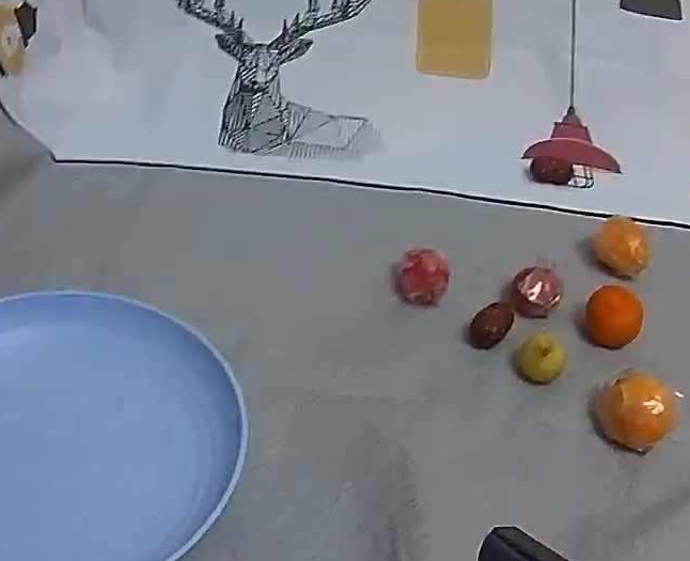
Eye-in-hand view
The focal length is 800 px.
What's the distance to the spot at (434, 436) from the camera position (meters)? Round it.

Its depth is about 0.39 m.

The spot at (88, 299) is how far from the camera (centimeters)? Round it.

It's roughly 42 cm from the lens.

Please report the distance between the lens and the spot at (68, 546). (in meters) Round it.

Maybe 0.32 m.

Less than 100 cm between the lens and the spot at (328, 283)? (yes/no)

Yes.

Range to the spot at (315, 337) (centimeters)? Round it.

That's 45 cm.

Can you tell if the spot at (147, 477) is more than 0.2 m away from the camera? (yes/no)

Yes.

